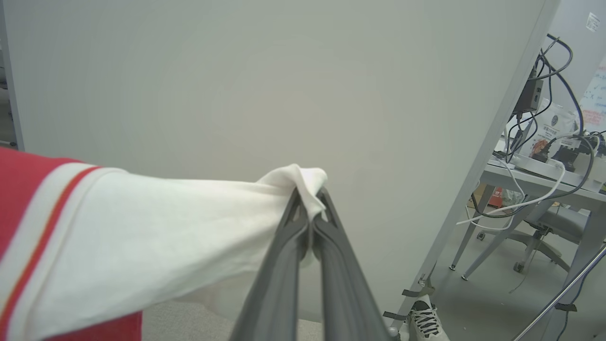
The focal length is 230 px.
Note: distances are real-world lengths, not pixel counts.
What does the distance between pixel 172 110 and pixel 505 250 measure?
241.6 centimetres

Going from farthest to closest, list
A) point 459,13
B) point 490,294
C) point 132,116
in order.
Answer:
point 490,294 > point 132,116 > point 459,13

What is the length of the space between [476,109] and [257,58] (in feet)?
1.52

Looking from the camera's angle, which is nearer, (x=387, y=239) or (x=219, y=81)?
(x=219, y=81)

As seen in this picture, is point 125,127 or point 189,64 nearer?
point 189,64

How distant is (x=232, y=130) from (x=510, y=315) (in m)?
1.63

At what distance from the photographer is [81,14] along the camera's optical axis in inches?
19.27

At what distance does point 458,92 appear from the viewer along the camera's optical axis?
457 millimetres

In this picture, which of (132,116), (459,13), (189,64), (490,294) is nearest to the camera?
(459,13)

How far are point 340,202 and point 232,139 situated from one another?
0.30 meters

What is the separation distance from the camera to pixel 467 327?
1036 millimetres

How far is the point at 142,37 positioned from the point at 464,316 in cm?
163.3

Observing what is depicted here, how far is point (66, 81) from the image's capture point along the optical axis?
55.7 cm

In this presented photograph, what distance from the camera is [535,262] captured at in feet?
5.62

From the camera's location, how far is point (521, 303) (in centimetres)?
125.0

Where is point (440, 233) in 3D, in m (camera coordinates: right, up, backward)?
(0.333, -0.153, -0.557)

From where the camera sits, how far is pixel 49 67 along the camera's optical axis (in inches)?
21.67

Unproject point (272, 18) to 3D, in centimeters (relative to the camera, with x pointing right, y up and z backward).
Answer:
(-6.1, 30.4, -45.7)

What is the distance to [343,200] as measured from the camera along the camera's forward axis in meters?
0.56

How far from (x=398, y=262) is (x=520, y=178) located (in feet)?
1.26

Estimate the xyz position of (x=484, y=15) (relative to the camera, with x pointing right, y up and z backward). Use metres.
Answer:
(0.337, 0.288, -0.411)

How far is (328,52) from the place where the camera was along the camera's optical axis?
18.30 inches
